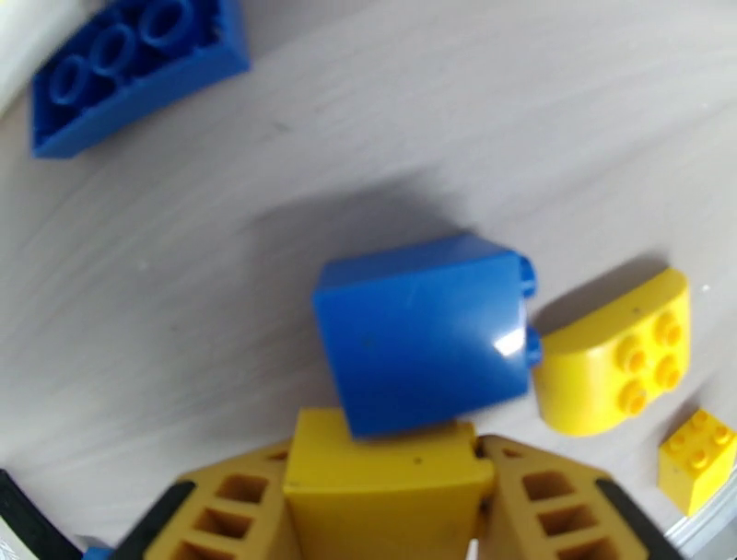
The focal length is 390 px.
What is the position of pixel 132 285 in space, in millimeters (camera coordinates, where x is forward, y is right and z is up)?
(93, -72, -5)

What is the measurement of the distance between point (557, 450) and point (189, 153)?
15.1 cm

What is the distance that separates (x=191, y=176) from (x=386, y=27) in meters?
0.064

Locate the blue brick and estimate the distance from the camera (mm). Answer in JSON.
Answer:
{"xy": [424, 342], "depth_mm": 69}

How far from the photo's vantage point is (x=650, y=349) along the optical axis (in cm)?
9.0

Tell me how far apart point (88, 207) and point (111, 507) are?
0.130 meters

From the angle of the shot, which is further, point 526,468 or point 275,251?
point 275,251

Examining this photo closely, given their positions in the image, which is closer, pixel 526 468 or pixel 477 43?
pixel 526 468

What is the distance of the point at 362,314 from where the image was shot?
68 mm

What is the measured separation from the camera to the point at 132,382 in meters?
0.098

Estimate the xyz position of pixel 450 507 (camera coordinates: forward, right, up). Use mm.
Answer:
(63, 13, -46)

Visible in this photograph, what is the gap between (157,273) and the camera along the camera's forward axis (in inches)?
3.66

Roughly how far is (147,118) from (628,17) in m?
0.158

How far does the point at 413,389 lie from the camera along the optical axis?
0.071m

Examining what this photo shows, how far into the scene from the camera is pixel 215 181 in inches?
3.55

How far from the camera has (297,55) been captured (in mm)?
86

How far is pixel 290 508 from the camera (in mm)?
59

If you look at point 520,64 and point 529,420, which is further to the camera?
point 529,420
